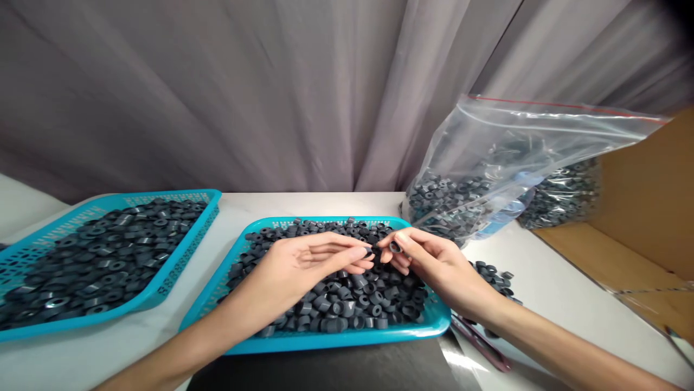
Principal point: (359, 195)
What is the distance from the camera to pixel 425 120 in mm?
366

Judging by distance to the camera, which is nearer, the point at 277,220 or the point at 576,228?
the point at 277,220

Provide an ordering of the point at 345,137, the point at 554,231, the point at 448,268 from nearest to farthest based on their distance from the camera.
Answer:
1. the point at 448,268
2. the point at 345,137
3. the point at 554,231

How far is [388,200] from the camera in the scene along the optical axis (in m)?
0.48

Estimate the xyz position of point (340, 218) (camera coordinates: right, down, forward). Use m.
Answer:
(-0.036, 0.056, 0.322)

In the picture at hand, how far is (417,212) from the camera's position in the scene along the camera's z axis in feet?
1.04

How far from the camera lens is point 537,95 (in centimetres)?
29.7

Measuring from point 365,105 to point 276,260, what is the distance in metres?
0.36

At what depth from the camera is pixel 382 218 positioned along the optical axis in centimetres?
32.1

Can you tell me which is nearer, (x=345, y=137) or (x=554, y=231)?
(x=345, y=137)

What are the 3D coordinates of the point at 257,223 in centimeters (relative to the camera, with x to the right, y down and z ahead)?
(-17.1, 6.1, 28.9)

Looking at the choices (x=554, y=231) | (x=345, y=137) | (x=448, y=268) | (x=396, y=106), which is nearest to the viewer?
(x=448, y=268)

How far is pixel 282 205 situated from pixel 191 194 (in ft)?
0.58

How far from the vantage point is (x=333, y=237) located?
0.18m

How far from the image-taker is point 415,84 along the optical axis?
26.4 centimetres

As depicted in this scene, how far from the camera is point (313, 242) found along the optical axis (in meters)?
0.17

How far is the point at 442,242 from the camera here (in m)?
0.20

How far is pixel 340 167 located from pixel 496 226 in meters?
0.35

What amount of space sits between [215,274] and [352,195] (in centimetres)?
34.8

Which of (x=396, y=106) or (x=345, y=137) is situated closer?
(x=396, y=106)

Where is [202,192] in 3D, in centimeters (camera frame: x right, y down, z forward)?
(-33.2, -1.2, 36.6)

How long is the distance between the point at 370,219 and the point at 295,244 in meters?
0.18

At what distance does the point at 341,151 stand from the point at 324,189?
0.506 ft
